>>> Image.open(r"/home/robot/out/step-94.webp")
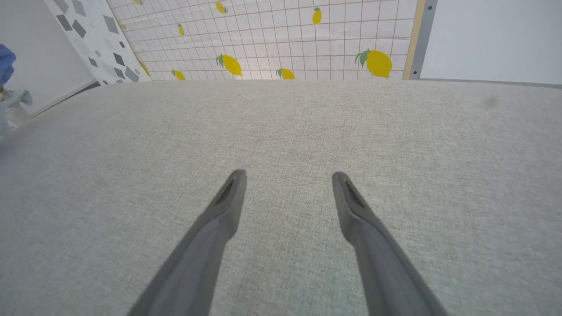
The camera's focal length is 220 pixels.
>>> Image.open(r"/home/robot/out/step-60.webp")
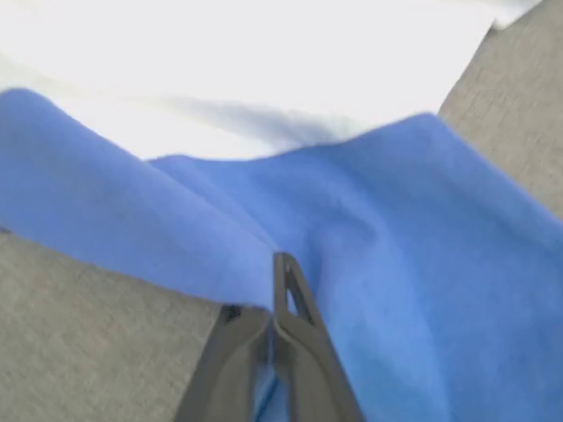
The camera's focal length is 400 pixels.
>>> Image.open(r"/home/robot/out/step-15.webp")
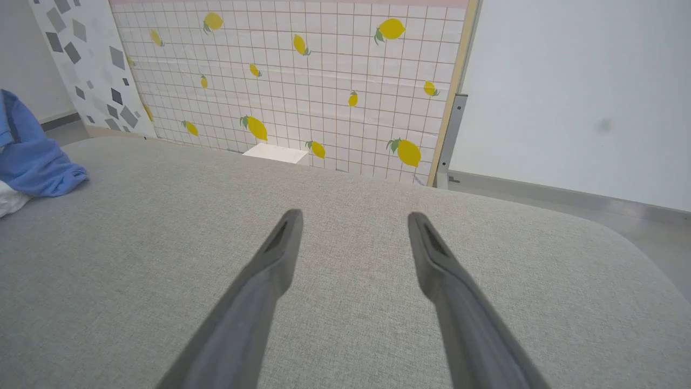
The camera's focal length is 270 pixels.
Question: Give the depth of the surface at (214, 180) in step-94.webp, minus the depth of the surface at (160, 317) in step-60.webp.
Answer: 5.2 cm

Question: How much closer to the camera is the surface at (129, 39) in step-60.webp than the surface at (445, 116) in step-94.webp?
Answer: 4.1 cm

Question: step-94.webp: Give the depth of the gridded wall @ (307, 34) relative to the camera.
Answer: 75.0 cm

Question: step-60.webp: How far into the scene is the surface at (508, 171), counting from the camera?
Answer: 16.0 cm

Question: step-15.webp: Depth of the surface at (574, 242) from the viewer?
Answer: 33.8 cm

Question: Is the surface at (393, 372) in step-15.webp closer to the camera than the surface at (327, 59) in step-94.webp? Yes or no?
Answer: Yes

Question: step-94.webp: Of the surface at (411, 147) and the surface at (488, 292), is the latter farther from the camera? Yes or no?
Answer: No

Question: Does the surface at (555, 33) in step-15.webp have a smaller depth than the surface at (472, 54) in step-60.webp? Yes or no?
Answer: No

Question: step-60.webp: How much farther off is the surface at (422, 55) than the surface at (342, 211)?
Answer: 2.6 cm

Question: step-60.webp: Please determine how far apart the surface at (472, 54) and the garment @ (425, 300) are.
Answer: 11.2 cm

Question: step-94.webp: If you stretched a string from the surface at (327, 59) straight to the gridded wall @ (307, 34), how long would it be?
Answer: 10.8 cm

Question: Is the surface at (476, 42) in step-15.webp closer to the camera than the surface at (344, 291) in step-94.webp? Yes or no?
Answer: No

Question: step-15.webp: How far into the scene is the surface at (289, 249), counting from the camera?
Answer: 9.3 cm

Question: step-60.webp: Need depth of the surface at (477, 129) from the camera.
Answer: 16.8 cm

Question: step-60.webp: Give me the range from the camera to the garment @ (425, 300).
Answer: 13.8 cm

